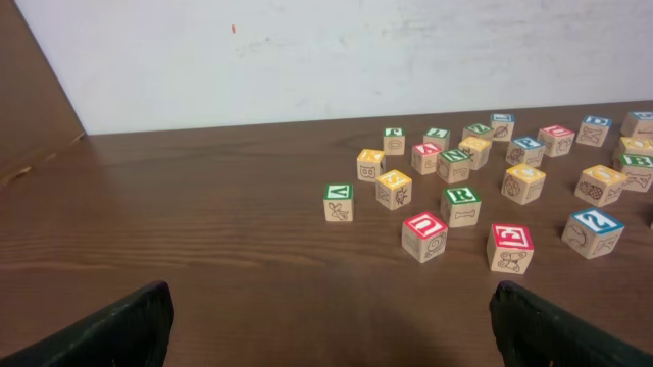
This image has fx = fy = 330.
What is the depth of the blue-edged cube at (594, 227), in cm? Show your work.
Actual span ≈ 4.2 cm
Opposite edges: (580, 253), (603, 212)
Apparent span = √((603 - 580)² + (253 - 212)²) = 47 px
Distance from the camera = focal length · actual span / apparent span = 330 · 4.2 / 47 = 29.5 cm
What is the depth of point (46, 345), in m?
0.063
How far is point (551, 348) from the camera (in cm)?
6.6
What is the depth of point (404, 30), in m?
0.525
